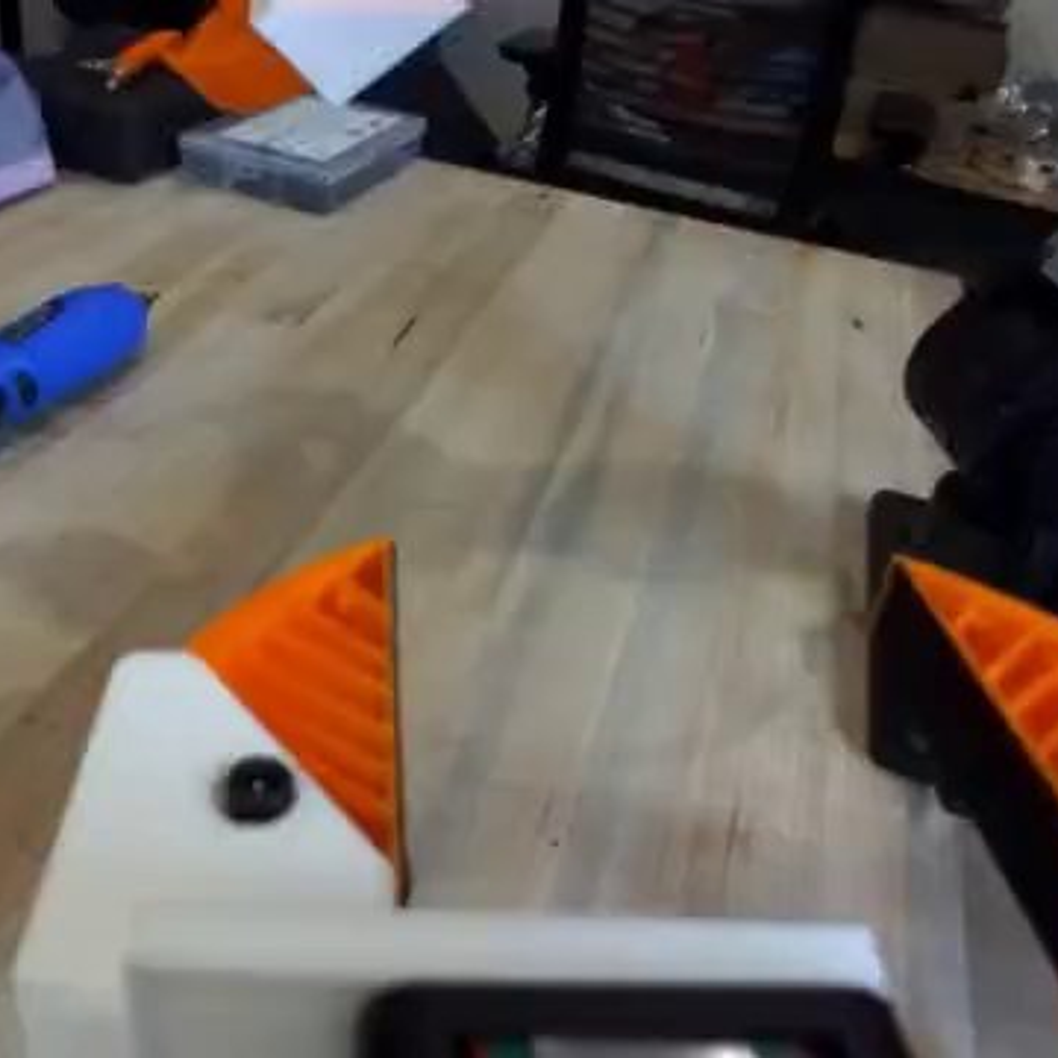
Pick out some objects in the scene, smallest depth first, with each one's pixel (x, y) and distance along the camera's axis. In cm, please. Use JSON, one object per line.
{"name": "black bag", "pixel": [130, 130], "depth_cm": 80.2}
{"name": "clear plastic case", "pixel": [307, 154], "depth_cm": 81.7}

